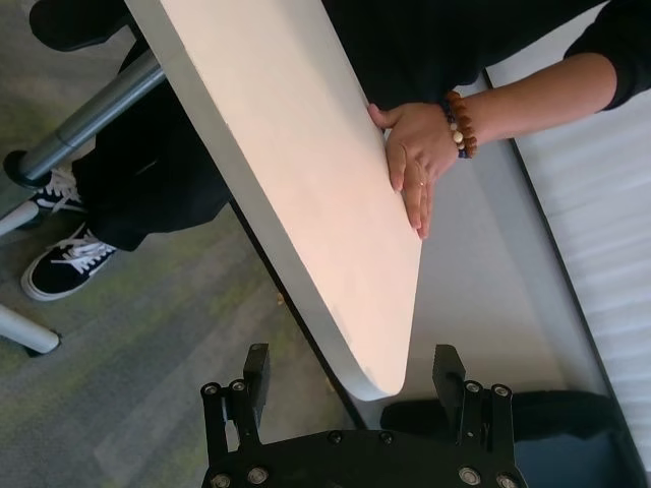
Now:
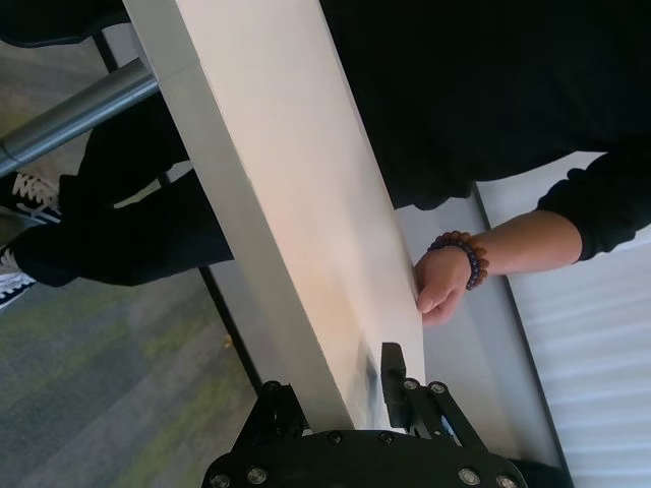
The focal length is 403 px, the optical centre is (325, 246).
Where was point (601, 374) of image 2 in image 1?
[647, 304]
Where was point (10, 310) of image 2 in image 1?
[99, 276]
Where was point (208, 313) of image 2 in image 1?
[260, 274]
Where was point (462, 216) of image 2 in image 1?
[496, 159]
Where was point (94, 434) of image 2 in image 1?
[178, 379]
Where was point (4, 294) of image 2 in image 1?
[94, 261]
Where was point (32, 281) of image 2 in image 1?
[113, 248]
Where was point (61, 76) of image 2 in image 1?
[107, 65]
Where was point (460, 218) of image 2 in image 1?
[494, 161]
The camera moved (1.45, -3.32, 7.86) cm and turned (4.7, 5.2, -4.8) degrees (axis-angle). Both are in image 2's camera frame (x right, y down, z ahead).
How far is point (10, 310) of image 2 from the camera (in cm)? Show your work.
In image 1: (99, 276)
Lens distortion: small
Without the rotation = (99, 276) rotated by (-4.7, -5.2, 4.8) degrees = (43, 290)
Parallax in x = 43 - 10 = 33 px
Pixels from centre = 43 - 325 = -282 px
Depth = (focal length * move right - pixels from centre * move ahead) / parallax = (403 * 1.45 - (-282) * 7.86) / 33 = (584.35 - (-2216.52)) / 33 = 2800.87 / 33 = 84.9 cm
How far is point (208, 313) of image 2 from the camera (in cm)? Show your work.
In image 1: (260, 274)
Lens distortion: small
Without the rotation = (260, 274) rotated by (-4.7, -5.2, 4.8) degrees = (217, 301)
Parallax in y = 301 - 313 = -12 px
Pixels from centre = 301 - 246 = 55 px
Depth = (focal length * move down - pixels from centre * move ahead) / parallax = (403 * (-3.32) - 55 * 7.86) / (-12) = (-1337.96 - 432.3) / (-12) = -1770.26 / (-12) = 147.5 cm
